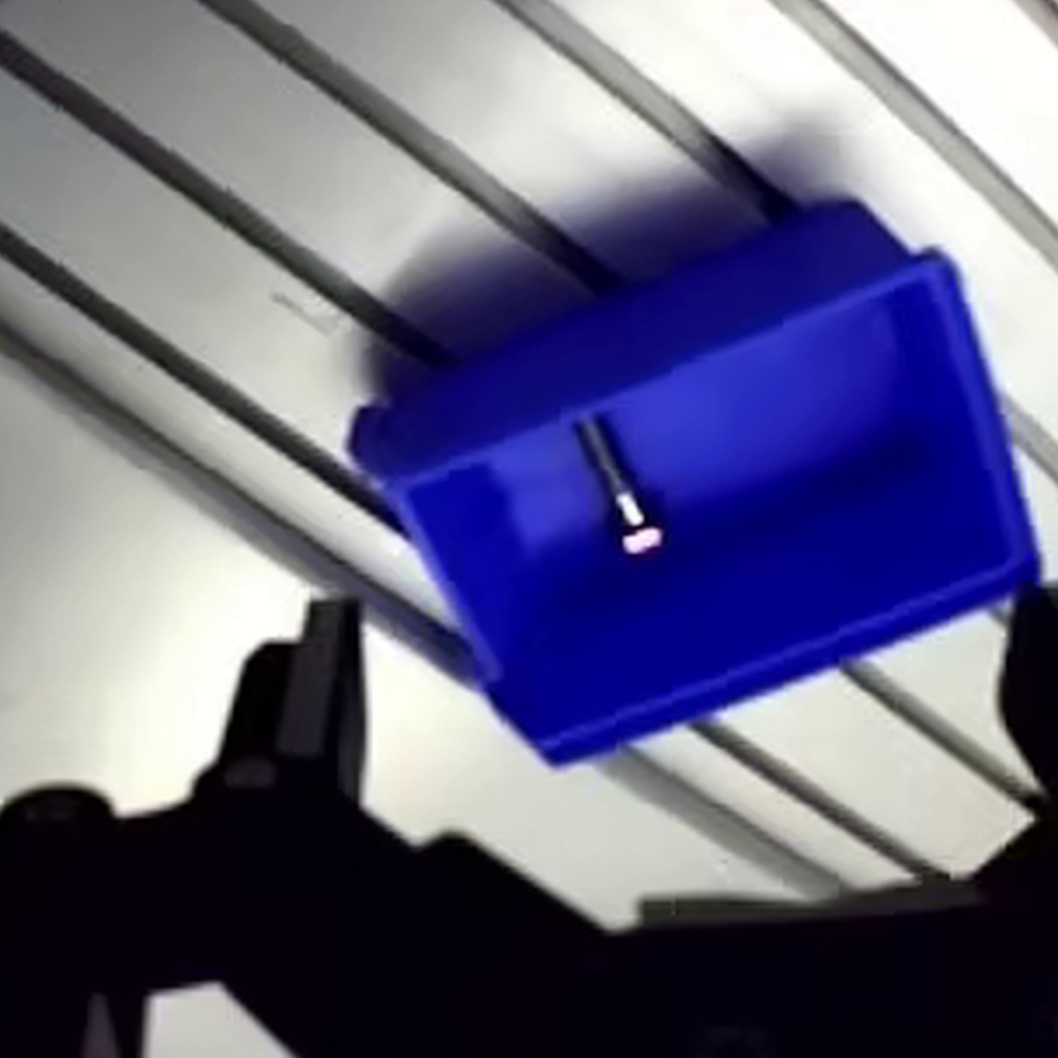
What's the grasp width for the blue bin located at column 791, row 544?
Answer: 116 mm
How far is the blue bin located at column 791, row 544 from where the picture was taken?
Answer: 398 mm
